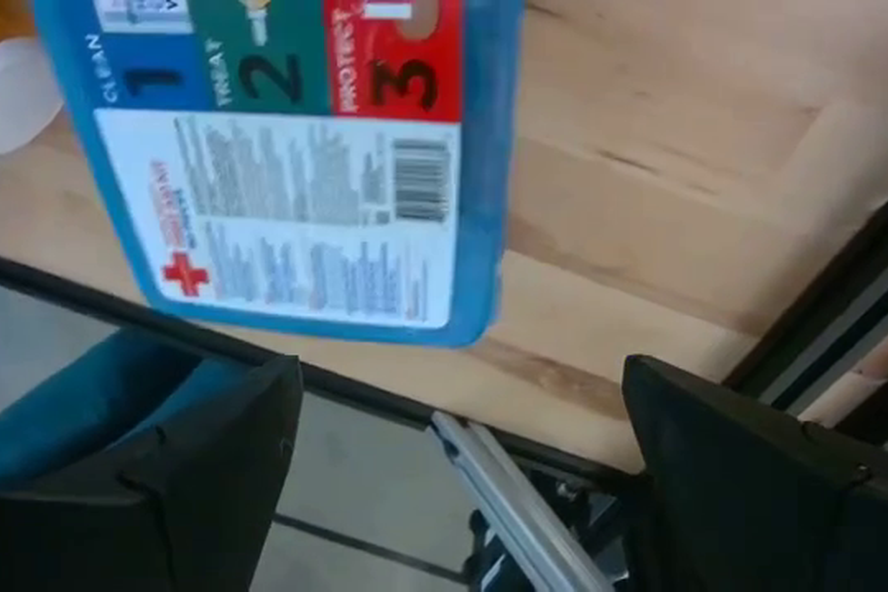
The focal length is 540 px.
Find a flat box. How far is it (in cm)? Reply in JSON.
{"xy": [290, 157], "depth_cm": 15.9}
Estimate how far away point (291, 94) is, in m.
0.148
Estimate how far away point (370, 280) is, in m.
0.181
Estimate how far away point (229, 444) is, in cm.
7.3
